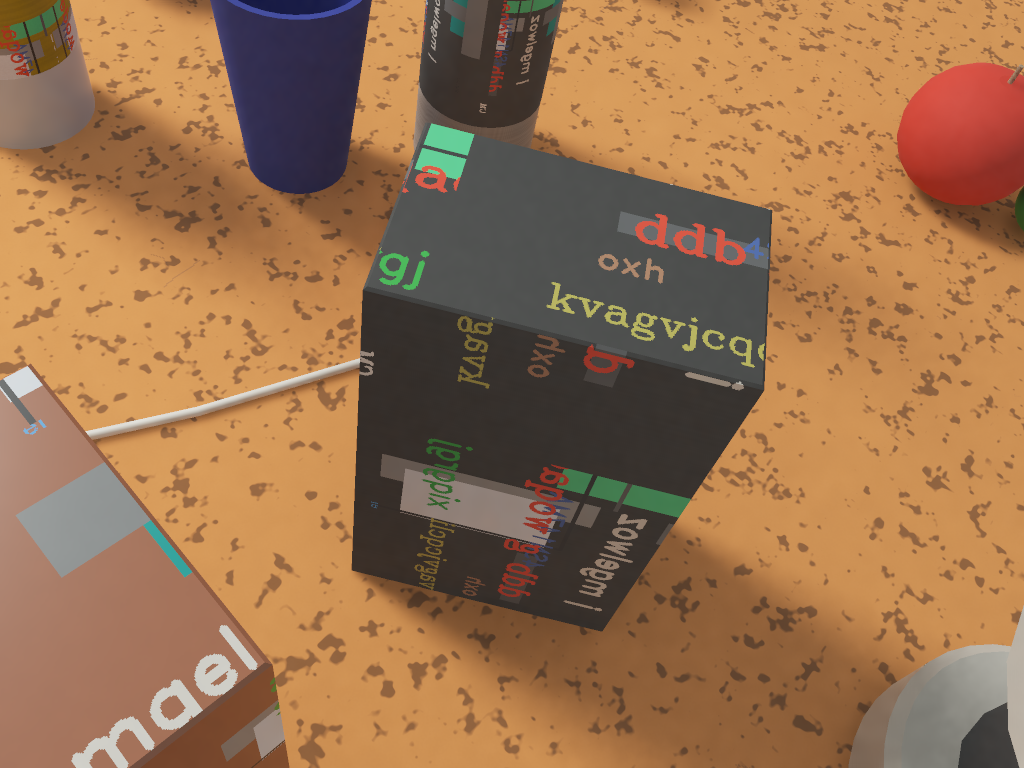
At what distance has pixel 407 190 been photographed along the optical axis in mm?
241

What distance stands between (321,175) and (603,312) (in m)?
0.265

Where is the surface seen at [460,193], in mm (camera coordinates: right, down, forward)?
(-13, -49, 244)

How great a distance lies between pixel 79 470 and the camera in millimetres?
158

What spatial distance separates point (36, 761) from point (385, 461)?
158mm

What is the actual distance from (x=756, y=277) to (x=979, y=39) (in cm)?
49.8

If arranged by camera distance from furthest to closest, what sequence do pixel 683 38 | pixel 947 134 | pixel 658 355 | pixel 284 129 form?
1. pixel 683 38
2. pixel 947 134
3. pixel 284 129
4. pixel 658 355

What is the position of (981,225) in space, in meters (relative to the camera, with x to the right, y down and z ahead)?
(0.258, -0.087, 0.524)

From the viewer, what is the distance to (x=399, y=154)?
48.6 centimetres

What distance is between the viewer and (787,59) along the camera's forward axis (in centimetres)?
58.3

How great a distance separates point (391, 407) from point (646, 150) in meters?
0.306

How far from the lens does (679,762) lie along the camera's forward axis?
13.29 inches

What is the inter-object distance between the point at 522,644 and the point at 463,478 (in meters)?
0.098

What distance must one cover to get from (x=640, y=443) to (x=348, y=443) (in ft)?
0.556

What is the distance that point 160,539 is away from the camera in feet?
0.503

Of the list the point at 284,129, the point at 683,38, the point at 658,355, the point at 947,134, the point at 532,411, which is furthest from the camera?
the point at 683,38

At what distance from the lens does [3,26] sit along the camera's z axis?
39.7 centimetres

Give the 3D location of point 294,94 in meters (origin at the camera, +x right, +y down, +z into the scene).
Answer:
(-0.092, -0.122, 0.403)

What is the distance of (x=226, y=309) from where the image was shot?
1.364 ft

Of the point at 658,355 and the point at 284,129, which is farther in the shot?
the point at 284,129

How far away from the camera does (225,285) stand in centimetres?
42.3

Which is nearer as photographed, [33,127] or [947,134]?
[33,127]

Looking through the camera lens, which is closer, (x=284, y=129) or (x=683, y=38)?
(x=284, y=129)
